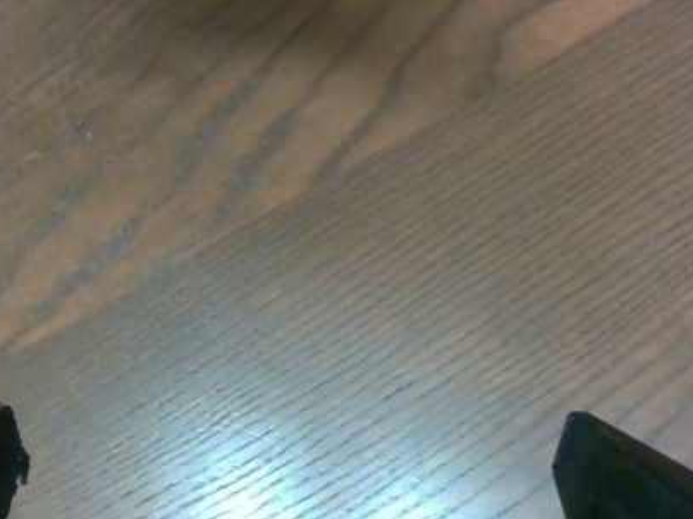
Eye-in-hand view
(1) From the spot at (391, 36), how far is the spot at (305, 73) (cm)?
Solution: approx. 3.5 centimeters
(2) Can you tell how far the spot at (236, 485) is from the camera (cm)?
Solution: approx. 22.7 centimeters
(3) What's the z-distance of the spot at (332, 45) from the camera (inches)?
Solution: approx. 8.2 inches
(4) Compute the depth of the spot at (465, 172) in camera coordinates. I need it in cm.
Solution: approx. 21.9 centimeters
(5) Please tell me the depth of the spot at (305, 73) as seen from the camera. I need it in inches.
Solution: approx. 8.3 inches
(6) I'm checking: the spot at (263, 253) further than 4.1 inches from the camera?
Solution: yes
